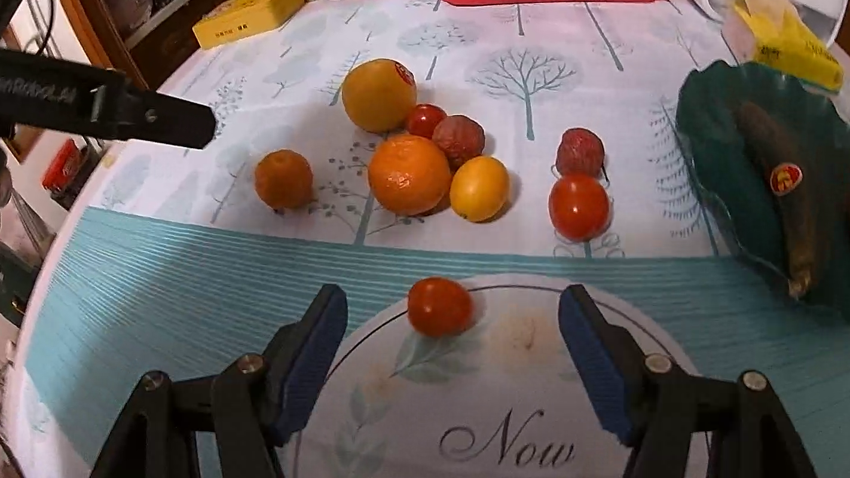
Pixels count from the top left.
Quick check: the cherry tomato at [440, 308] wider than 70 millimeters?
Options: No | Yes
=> No
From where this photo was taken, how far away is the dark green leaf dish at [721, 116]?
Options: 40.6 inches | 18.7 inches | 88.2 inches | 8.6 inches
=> 8.6 inches
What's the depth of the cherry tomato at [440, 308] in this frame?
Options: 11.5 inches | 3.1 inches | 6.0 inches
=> 6.0 inches
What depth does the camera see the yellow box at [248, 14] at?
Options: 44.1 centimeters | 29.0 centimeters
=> 44.1 centimeters
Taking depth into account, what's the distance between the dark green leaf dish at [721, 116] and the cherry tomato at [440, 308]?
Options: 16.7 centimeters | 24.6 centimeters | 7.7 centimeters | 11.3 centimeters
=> 24.6 centimeters
